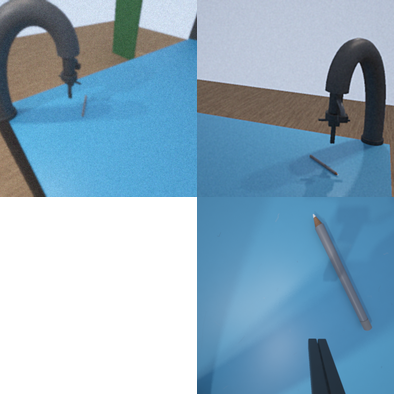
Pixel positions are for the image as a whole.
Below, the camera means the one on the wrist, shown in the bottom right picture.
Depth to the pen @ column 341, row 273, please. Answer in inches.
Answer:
Roughly 5.7 inches.
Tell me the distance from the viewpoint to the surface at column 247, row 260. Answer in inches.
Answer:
6.3 inches.
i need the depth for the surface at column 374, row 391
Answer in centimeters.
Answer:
I'd estimate 18.7 centimeters.
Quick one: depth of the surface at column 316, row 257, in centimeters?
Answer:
I'd say 15.2 centimeters.
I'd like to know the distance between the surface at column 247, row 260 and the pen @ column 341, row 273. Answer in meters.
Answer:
That's roughly 0.111 meters.
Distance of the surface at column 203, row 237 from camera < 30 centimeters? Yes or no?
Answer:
yes
